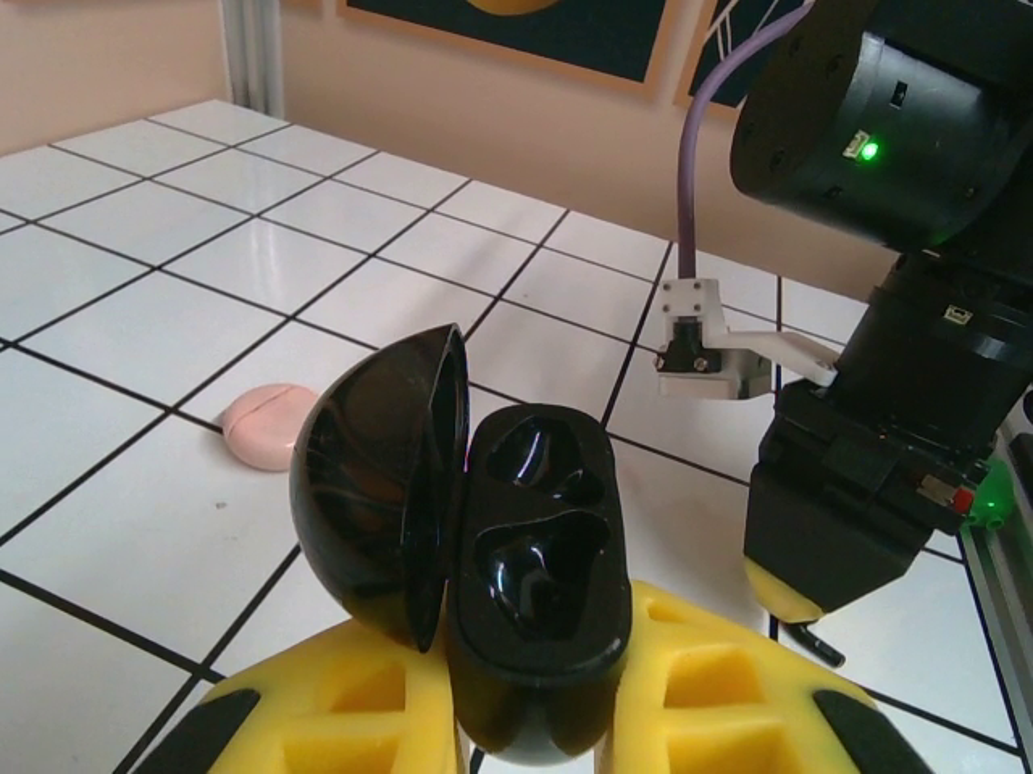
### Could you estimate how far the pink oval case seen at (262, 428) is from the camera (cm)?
About 28.9 centimetres

